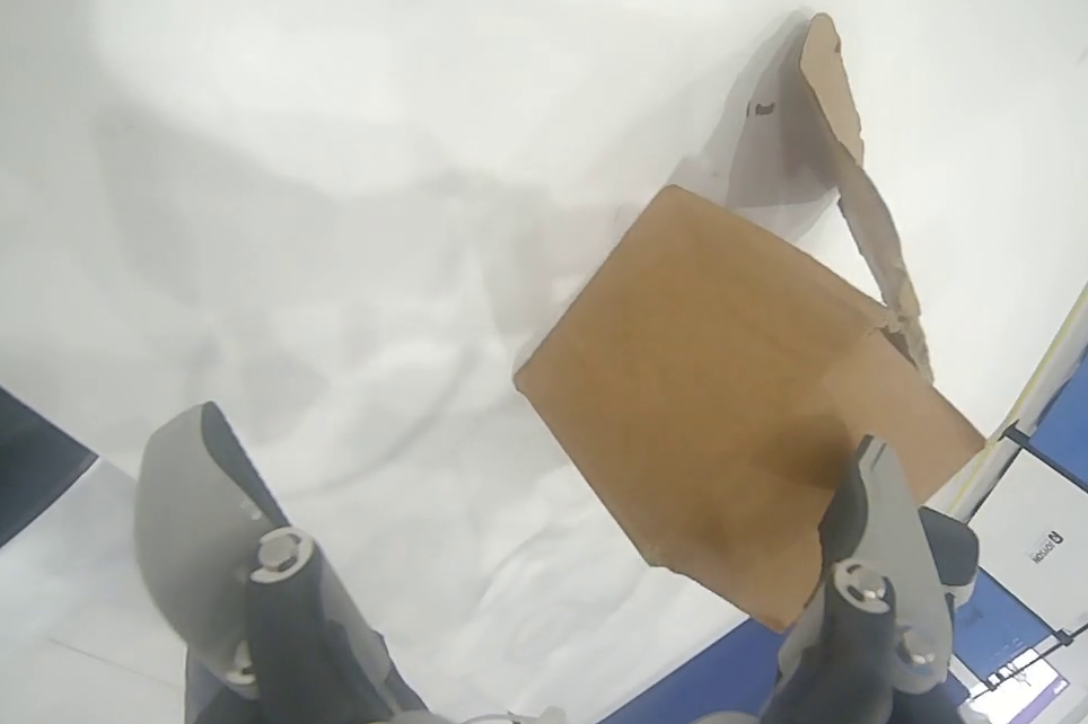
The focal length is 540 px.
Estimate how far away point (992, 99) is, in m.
0.222
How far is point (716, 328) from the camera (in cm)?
14.5
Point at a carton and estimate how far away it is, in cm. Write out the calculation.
Location: (719, 381)
Endpoints: (609, 511), (856, 289)
Size in pixels = sqrt((856 - 609)**2 + (511 - 289)**2) = 332 px
Physical size ~ 8.6 cm
Depth = focal length * physical size / size in pixels = 540 * 8.6 / 332 = 14.0 cm
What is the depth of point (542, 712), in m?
0.431
